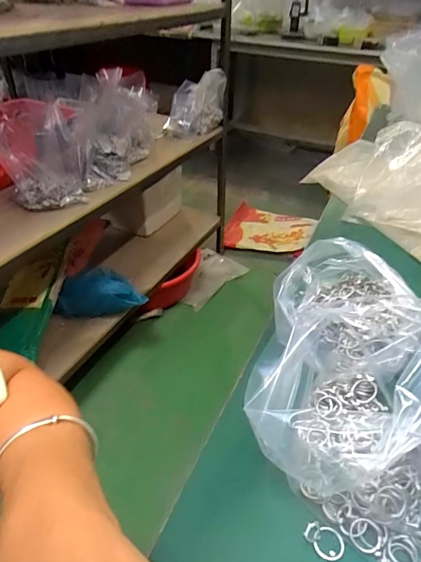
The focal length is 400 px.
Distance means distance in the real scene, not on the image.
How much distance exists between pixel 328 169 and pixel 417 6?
4.180ft

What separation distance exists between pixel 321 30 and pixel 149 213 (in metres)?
1.279

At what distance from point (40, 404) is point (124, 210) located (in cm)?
132.8

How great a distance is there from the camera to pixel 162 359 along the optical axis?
1.449 meters

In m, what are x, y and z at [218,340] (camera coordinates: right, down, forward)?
(0.031, 0.223, 1.497)

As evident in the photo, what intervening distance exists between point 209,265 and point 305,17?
1410mm

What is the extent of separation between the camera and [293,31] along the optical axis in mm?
2163

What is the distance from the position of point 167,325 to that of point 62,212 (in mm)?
665

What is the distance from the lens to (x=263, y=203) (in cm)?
233.1

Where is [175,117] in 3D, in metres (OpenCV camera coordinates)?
(-0.133, -0.613, 1.526)

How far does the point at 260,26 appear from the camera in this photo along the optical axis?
224.2cm

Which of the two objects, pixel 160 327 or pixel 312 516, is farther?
pixel 160 327

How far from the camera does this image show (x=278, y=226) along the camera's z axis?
2.062 m

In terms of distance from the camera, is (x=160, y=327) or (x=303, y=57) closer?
(x=160, y=327)

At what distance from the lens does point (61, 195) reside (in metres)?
0.992

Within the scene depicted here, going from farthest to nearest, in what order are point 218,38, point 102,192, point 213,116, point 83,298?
1. point 218,38
2. point 213,116
3. point 83,298
4. point 102,192

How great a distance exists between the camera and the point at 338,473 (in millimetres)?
319

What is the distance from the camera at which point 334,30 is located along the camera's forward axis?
1.918 meters

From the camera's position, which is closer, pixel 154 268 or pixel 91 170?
pixel 91 170

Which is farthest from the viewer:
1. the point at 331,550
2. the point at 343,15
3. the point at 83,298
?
the point at 343,15

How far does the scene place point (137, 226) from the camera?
64.35 inches

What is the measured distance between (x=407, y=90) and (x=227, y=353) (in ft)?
3.155

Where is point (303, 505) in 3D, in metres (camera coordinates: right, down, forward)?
(0.074, 0.178, 0.313)
